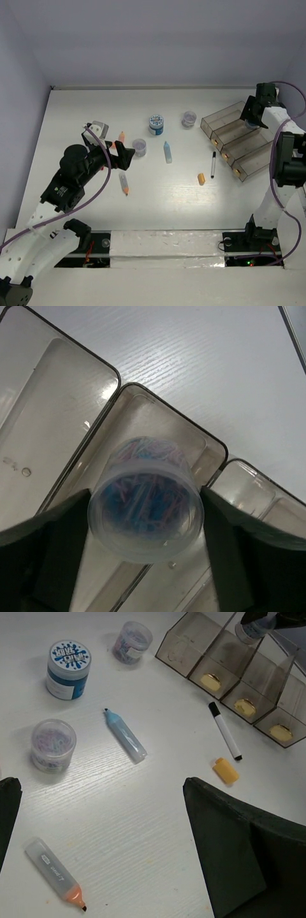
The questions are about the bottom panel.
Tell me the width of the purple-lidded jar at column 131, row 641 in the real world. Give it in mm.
It's about 56 mm across.
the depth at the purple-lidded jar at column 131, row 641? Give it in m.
Somewhere near 0.486 m.
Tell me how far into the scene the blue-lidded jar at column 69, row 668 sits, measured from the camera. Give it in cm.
Depth: 39.8 cm.
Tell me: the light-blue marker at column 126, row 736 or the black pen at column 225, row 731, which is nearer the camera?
The light-blue marker.
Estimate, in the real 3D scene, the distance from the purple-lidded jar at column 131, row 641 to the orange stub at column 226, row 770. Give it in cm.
They're about 27.6 cm apart.
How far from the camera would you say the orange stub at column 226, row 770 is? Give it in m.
Around 0.458 m.
